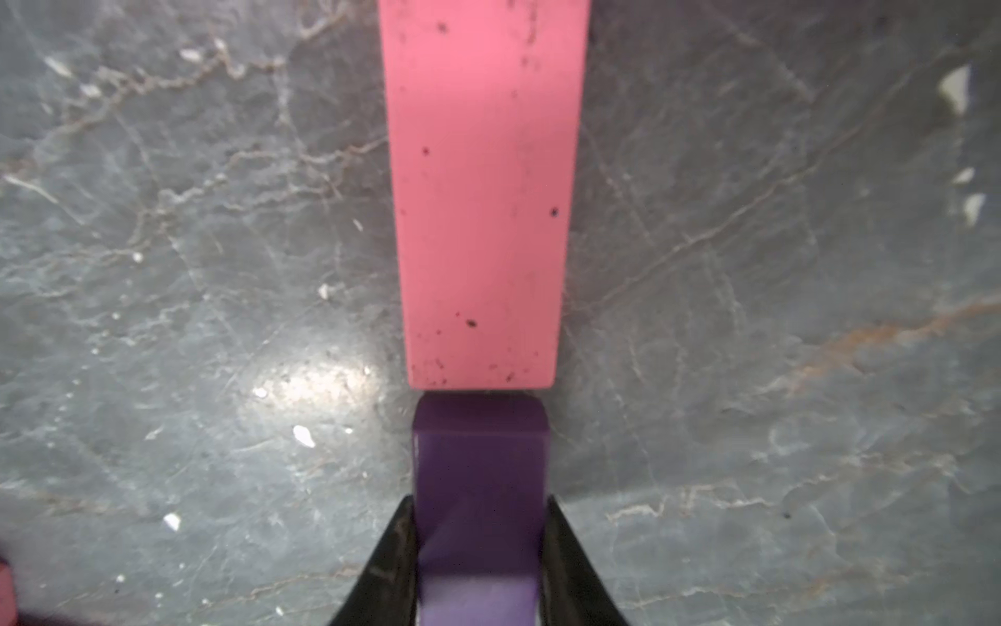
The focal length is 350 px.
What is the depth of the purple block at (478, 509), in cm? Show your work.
True size ≈ 2.9 cm
Edge pixels: (414, 509), (545, 509)
Size in the image = 545 - 414 = 131 px
Distance from the camera = focal length * true size / size in the image = 350 * 2.9 / 131 = 7.7 cm
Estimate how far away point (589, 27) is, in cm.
6.0
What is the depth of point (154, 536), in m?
0.10
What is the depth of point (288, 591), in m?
0.11
